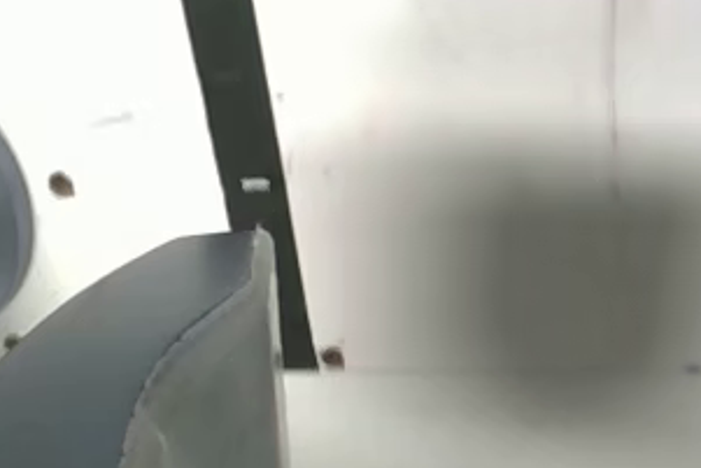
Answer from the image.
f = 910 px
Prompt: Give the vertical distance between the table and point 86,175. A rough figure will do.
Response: 0 centimetres

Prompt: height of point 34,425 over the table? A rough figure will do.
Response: 19 centimetres

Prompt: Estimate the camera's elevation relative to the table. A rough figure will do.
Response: 25 centimetres

